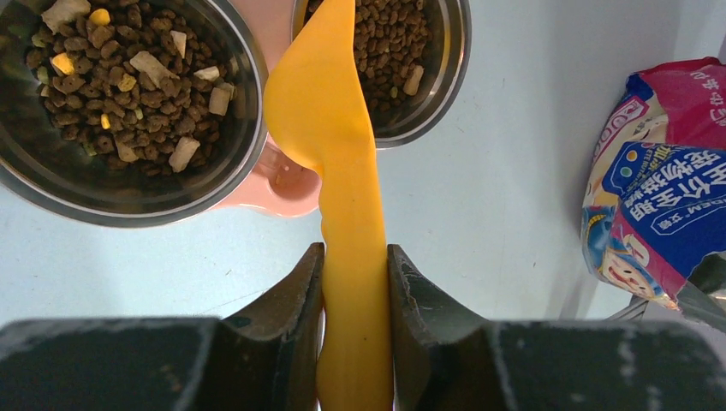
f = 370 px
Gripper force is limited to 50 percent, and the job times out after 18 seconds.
Input: Checking: how far is point [170, 33] from my camera right now in cm?
Output: The camera is 19.4 cm from point [170, 33].
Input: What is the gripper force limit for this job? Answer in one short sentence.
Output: The gripper force limit is 50 percent.
Input: For this image, determine the depth of the yellow scoop at pixel [330, 111]. Answer in cm.
Output: Its depth is about 14.5 cm.
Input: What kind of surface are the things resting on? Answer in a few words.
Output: A plain, pale, smooth surface
Input: Now determine: point [273, 314] or point [174, 120], which is farther from the camera?
Output: The farther one is point [174, 120].
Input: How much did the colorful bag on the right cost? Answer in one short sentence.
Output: I can't tell the bag's price from the photo.
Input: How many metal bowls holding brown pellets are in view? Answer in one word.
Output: Two
